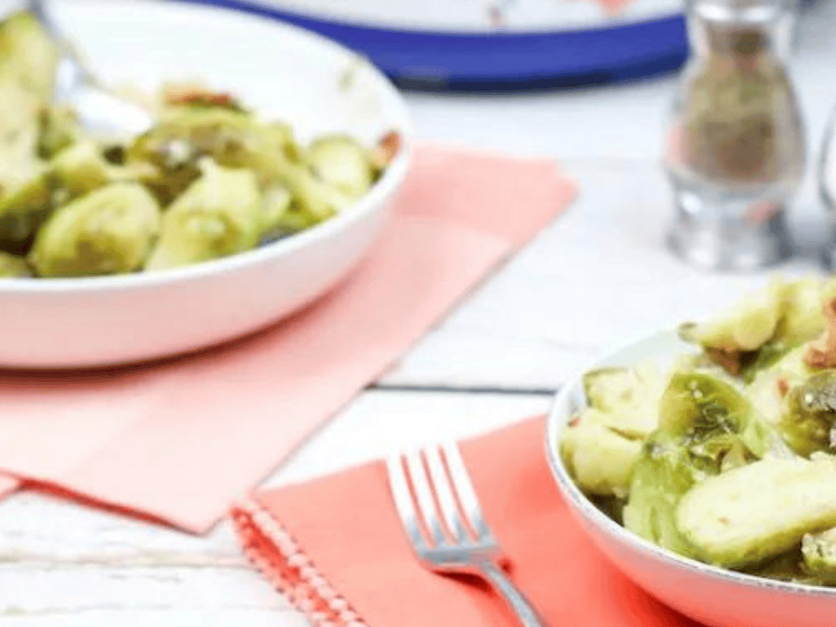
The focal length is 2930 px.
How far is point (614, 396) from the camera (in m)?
0.69
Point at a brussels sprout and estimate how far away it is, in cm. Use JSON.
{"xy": [761, 510], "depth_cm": 62.3}
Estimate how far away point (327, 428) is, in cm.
77.2
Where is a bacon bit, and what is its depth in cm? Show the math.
Position in the image: (198, 97)
Edges: (166, 93), (237, 101)
Apparent size = √((237 - 166)² + (101 - 93)²) = 71 px
Actual size ≈ 2.1 cm
Depth = focal length × actual size / apparent size = 2930 × 2.1 / 71 = 86.7 cm
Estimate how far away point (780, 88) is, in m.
0.84
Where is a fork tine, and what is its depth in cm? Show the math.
Position in the image: (464, 490)
Edges: (446, 440), (484, 539)
Apparent size = √((484 - 446)² + (539 - 440)²) = 106 px
Actual size ≈ 2.6 cm
Depth = focal length × actual size / apparent size = 2930 × 2.6 / 106 = 71.9 cm
